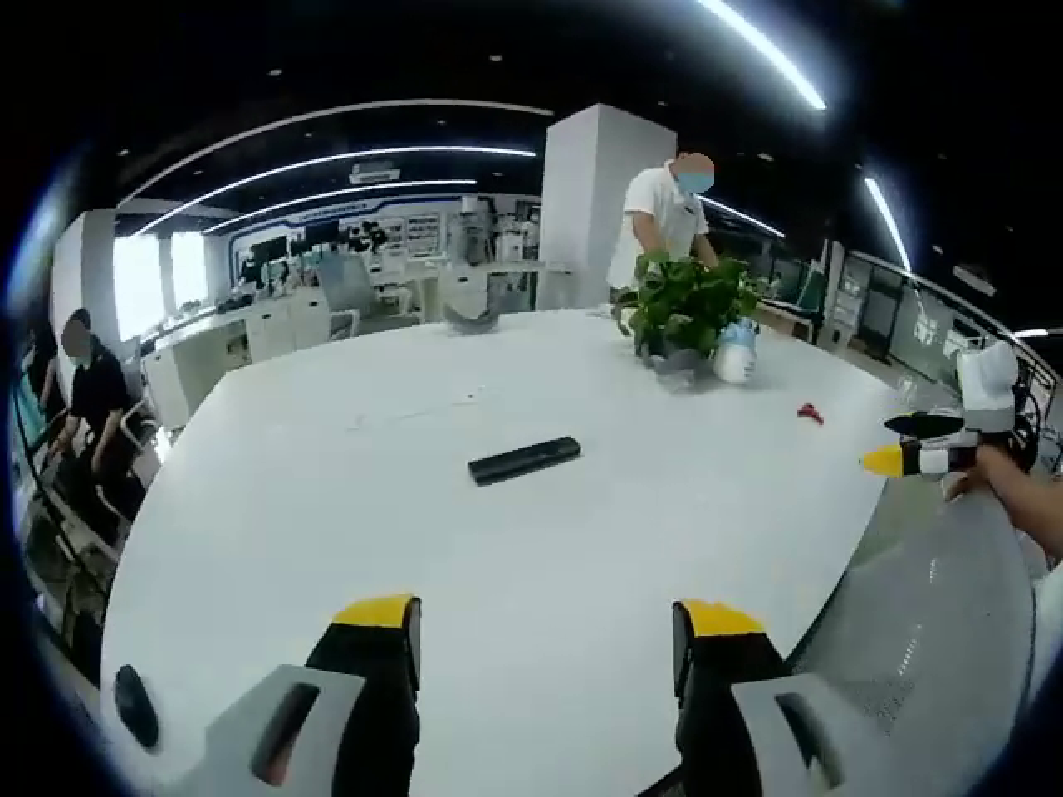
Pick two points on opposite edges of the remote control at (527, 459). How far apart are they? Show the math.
Physical span ≈ 15.6 cm
Opposite edges: (470, 475), (581, 445)
Span in the image = √((581 - 470)² + (475 - 445)²) = 115 px
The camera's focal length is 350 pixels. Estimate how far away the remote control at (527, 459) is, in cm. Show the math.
Depth = focal length · physical span / span in the image = 350 · 15.6 / 115 = 47.5 cm
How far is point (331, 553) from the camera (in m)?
0.302
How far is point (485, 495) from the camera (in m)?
0.401
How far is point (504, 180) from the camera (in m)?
4.211
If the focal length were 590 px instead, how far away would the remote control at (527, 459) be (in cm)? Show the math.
Depth = focal length · physical span / span in the image = 590 · 15.6 / 115 = 80.0 cm
